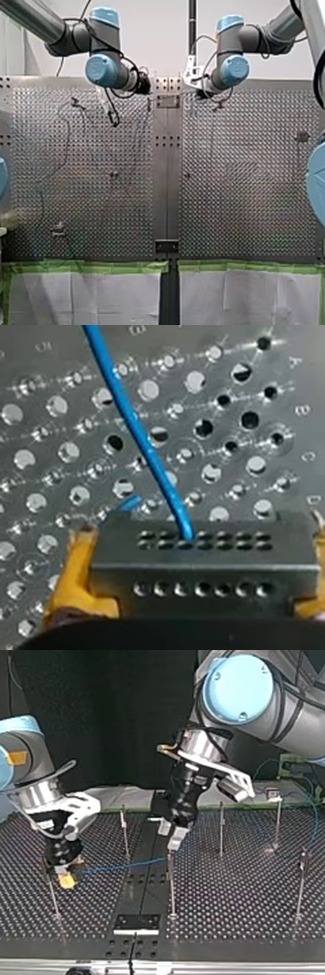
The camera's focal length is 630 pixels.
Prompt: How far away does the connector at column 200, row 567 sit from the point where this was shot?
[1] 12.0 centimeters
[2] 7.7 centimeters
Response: 1

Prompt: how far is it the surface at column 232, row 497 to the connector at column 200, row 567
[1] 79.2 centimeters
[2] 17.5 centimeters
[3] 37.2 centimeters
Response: 2

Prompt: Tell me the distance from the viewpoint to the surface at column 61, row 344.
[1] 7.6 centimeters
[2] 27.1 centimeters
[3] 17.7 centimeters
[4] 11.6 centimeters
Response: 2

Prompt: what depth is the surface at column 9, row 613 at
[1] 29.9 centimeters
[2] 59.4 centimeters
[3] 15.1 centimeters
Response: 1

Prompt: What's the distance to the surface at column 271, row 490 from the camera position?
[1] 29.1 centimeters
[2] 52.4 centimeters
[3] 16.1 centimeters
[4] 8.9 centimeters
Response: 1

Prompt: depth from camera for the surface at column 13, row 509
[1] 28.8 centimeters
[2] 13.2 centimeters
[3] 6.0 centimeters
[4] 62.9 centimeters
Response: 1

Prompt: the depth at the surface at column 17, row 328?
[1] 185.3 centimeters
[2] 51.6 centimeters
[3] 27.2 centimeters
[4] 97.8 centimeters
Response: 3

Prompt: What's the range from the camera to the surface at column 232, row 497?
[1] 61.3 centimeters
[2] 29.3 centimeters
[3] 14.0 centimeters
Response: 2

